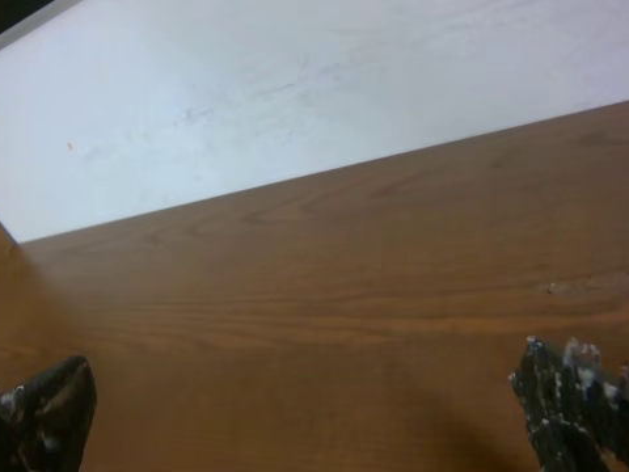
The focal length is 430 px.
1. From the surface at (354,371), how far is the surface at (298,148), in cm?
40.9 centimetres
2. In this picture, how far from the camera is the surface at (354,371), in cm?
32.2 centimetres
3. Estimate the true distance between the surface at (303,181) and the surface at (571,33). Report lengths in cm.
38.0 centimetres
4. How far is the surface at (571,33) from me, looking through this camera, in cm?
48.6 centimetres
5. how far apart the surface at (544,323) and the surface at (286,237)
Report lengths in cm.
30.6 centimetres
